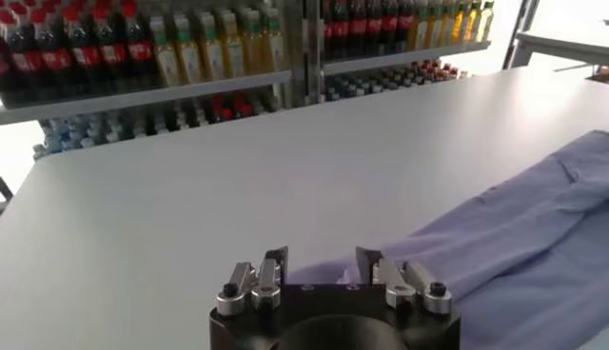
is the camera less than 600 mm away from the lavender cloth at <514, 228>
=> Yes
Which one is farther, camera-wise: point <154, 88> or point <146, 219>?
=> Point <154, 88>
So is point <213, 76> further from the camera than 500 mm, would you say?
=> Yes
how much further back is point <64, 106> compared to point <312, 106>
=> 247 mm
Quick sanity check: point <494, 243> more than 500 mm out from the camera?
=> No
